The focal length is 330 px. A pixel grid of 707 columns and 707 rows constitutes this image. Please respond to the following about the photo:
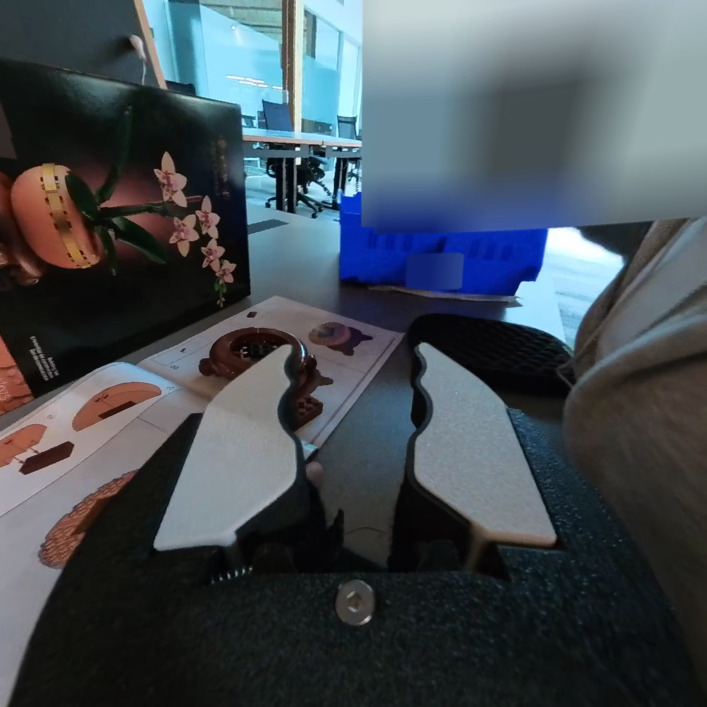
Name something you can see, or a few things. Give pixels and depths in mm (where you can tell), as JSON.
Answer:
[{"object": "small dark brown brick", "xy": [309, 411], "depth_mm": 247}, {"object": "blue bin", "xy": [432, 246]}, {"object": "dark brown round brick-built ring", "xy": [238, 353]}, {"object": "open instruction booklet", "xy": [371, 360], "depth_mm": 333}]

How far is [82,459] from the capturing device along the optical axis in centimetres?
19.8

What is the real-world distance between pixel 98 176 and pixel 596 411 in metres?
0.346

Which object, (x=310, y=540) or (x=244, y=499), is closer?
(x=244, y=499)

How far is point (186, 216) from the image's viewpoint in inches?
12.00

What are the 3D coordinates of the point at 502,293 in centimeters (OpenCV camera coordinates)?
(22.5, -8.7, 50.4)

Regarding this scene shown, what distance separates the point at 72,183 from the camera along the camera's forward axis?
8.74 inches

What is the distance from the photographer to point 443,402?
0.309 feet

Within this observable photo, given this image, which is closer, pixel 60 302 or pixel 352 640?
pixel 352 640

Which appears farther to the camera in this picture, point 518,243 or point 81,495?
point 518,243

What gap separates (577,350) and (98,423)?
371mm

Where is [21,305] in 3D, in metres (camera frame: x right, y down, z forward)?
(-0.208, -0.029, 0.215)

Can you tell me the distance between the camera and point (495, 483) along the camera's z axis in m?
0.070

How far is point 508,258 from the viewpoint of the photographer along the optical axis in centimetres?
46.7

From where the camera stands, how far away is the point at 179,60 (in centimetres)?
438.4

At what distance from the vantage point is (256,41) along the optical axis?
442.8 cm

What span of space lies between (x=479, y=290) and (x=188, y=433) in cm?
48.7

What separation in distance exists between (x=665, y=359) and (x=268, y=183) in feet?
18.294
